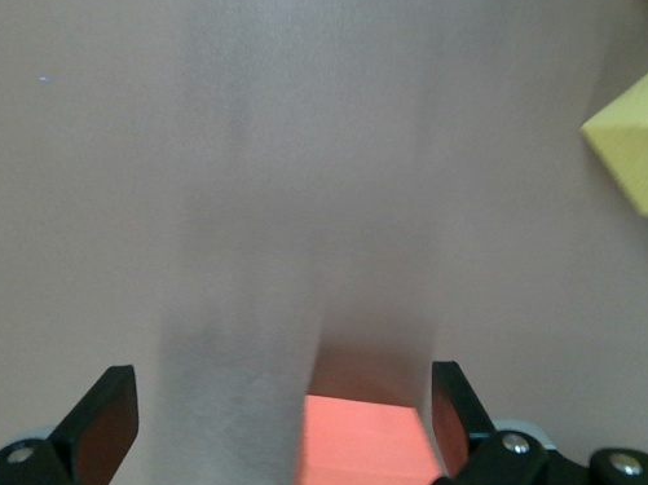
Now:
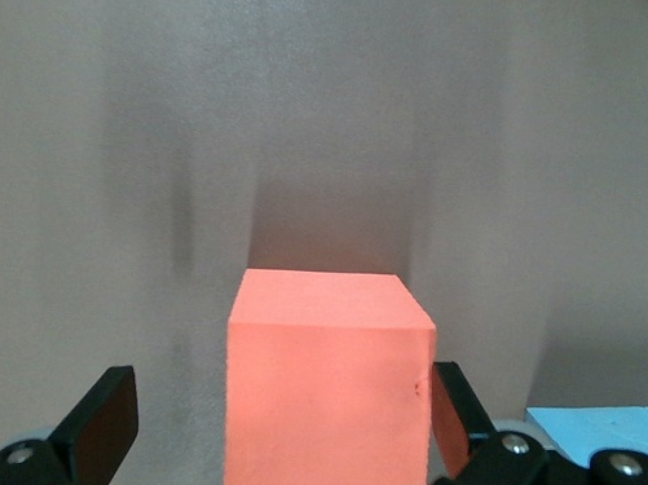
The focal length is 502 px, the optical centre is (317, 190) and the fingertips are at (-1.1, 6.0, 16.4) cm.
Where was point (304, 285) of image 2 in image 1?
[350, 419]
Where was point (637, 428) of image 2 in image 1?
out of view
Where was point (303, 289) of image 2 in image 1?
[350, 424]
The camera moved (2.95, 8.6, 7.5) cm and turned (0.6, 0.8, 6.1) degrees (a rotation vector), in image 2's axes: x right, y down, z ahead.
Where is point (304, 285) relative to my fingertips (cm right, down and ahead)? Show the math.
In image 1: (350, 419)
Lens distortion: small
Corrected for the turn = (350, 419) rotated by (-0.6, -0.8, -6.1) degrees = (368, 421)
Shift in y = 421 − 285 = 136 px
Pixels from centre = 421 − 190 = 231 px
Depth = (focal length × move down − pixels from centre × move ahead) ÷ shift = (502 × 8.6 − 231 × 7.5) ÷ 136 = (4317.2 − 1732.5) ÷ 136 = 2584.7 ÷ 136 = 19.0 cm
Right of the camera = (x − centre x) × depth ÷ focal length = (304 − 317) × 19.0 ÷ 502 = -0.5 cm
Down from the camera = (y − centre y) × depth ÷ focal length = (285 − 190) × 19.0 ÷ 502 = 3.6 cm
Offset = (right, down, depth) − fingertips = (-0.5, 3.6, 19.0) − (-1.1, 6.0, 16.4) = (0.6, -2.4, 2.6) cm
Would the fingertips close on that exact spot? no
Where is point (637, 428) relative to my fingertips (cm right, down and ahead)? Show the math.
In image 1: out of view, so can't triangulate
Depth by eye ≈ 20.1 cm
Right of the camera ≈ 13.0 cm
Down from the camera ≈ 9.7 cm
Offset = (right, down, depth) − fingertips = (13.0, 9.7, 20.1) − (-1.1, 6.0, 16.4) = (14.1, 3.7, 3.7) cm
Would the fingertips close on that exact spot? no
